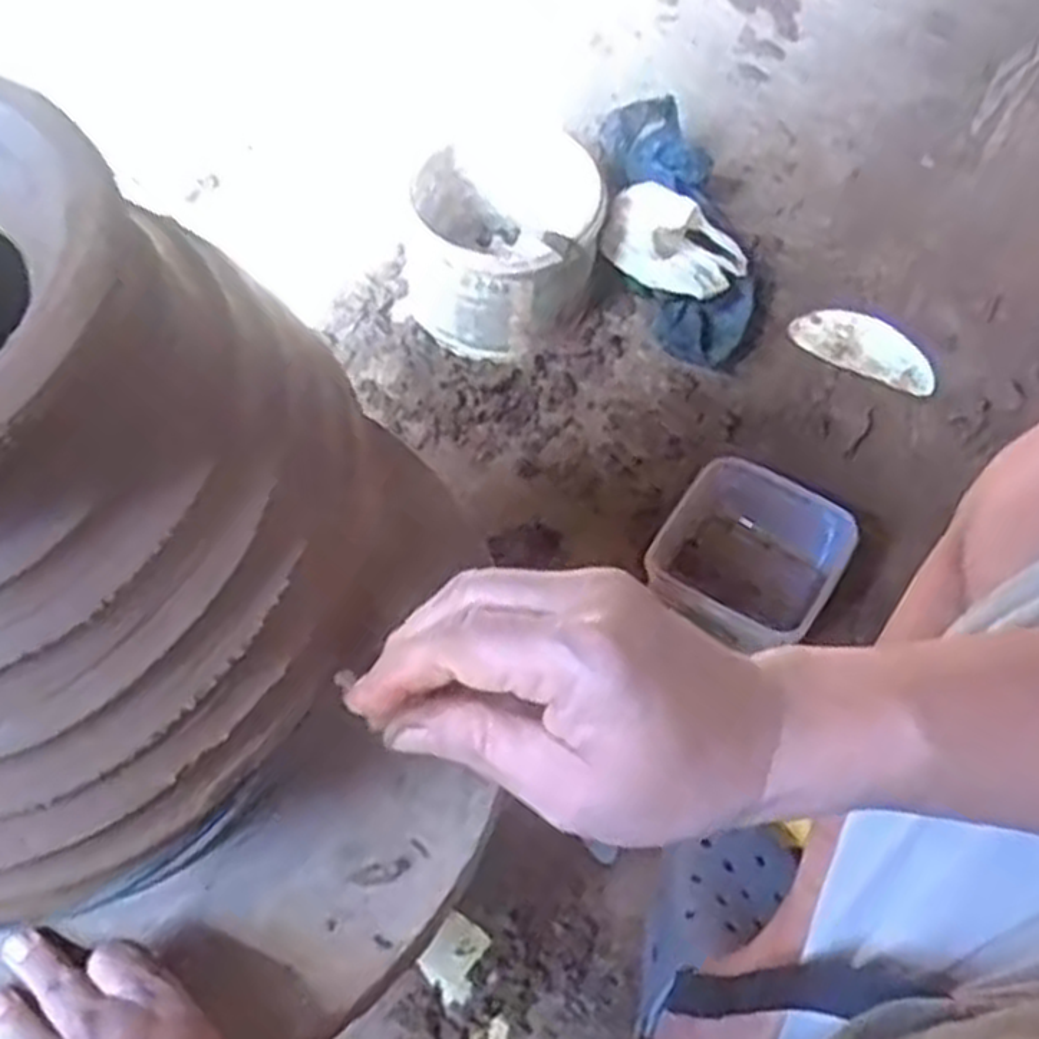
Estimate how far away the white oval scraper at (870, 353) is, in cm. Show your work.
Opposite edges: (790, 322), (936, 378)
True span ~ 14.7 cm
Span in the image = sqrt((936 - 790)**2 + (378 - 322)**2) = 156 px
Focal length ~ 1100 px
Depth = focal length * true span / span in the image = 1100 * 14.7 / 156 = 103.7 cm
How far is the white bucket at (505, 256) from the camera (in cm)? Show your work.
Opposite edges: (502, 122), (502, 360)
True span ~ 22.0 cm
Span in the image = 360 - 122 = 238 px
Depth = focal length * true span / span in the image = 1100 * 22.0 / 238 = 101.7 cm
